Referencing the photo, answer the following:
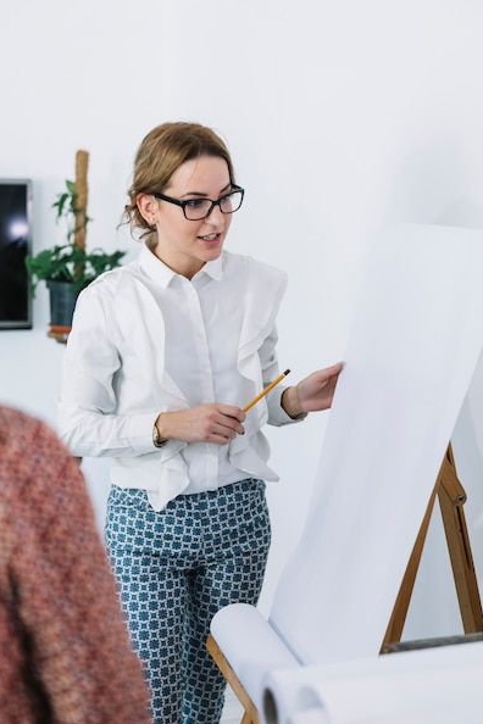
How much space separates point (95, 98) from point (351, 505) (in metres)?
2.54

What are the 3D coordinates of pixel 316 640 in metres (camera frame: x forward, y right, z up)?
(1.36, 0.10, -0.37)

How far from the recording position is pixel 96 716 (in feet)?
2.57

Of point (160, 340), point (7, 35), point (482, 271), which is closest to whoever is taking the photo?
point (482, 271)

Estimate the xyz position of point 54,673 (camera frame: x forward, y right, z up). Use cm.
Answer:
(77, -14, -23)

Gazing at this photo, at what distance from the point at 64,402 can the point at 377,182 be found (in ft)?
2.63

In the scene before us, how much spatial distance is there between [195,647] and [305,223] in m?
1.07

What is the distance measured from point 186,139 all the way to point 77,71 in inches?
80.3

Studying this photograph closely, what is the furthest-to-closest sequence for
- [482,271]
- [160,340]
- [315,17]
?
[315,17] > [160,340] > [482,271]

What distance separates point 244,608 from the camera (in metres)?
1.53

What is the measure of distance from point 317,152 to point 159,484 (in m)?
0.98

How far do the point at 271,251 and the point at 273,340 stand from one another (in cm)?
88

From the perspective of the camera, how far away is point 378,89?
2.04 m

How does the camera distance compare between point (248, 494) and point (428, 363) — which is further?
point (248, 494)

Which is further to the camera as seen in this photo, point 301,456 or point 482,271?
point 301,456

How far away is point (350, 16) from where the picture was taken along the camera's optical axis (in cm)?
212

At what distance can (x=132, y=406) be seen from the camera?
174cm

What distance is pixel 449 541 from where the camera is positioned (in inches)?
60.3

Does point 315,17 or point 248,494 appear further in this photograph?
point 315,17

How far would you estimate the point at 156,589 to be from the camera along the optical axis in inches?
67.4

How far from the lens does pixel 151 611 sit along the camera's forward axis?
170 cm

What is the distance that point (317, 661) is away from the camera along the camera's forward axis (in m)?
1.34

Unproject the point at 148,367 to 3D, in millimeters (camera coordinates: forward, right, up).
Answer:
(1704, -154, -9)
